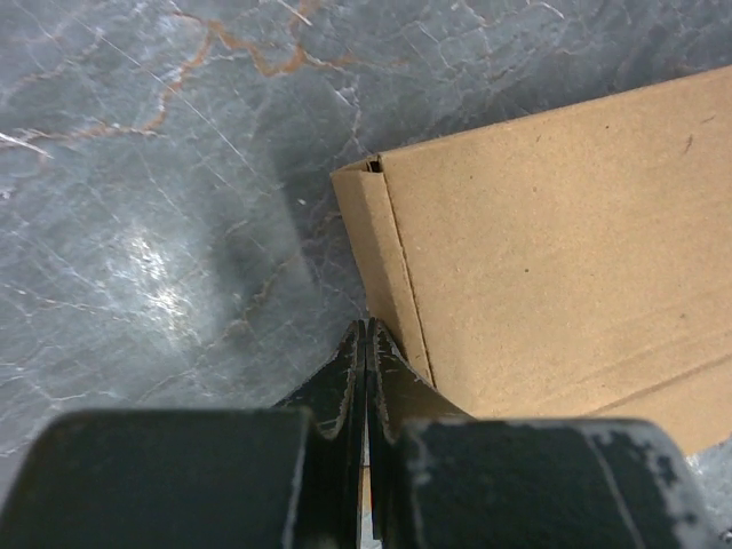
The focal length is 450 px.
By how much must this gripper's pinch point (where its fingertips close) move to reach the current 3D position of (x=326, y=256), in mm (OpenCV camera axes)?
(-14, -26, 11)

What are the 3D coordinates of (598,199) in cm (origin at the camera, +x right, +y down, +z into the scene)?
(6.8, -2.3, 13.5)

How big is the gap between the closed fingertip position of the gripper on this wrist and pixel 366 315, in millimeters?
19

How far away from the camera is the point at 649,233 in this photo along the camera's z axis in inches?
5.56

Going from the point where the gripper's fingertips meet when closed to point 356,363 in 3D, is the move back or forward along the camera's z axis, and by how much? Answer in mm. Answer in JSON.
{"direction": "back", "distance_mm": 43}

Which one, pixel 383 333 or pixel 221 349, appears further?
pixel 221 349

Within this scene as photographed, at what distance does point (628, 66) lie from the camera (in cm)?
18.0

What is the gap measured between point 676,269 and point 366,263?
0.102 metres

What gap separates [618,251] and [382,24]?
107mm

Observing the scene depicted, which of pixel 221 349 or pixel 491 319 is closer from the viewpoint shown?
pixel 491 319

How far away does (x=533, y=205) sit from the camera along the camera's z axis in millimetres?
129

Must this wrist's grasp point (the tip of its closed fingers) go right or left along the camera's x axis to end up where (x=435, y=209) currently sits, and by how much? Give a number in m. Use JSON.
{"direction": "right", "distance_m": 0.019}

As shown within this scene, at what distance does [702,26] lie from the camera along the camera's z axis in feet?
0.611

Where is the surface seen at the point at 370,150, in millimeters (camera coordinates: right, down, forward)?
(-1, -44, 157)

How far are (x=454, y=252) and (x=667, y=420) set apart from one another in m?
0.104

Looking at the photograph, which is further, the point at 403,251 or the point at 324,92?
the point at 324,92

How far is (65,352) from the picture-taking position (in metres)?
0.142

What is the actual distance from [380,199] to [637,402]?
114 mm

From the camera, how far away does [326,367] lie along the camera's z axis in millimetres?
103

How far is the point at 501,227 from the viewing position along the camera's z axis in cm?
12.8

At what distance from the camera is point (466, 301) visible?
0.422 feet

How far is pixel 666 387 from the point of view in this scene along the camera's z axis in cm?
15.4

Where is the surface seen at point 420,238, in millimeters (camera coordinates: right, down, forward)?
(13, -10, 123)

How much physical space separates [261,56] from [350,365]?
0.103m
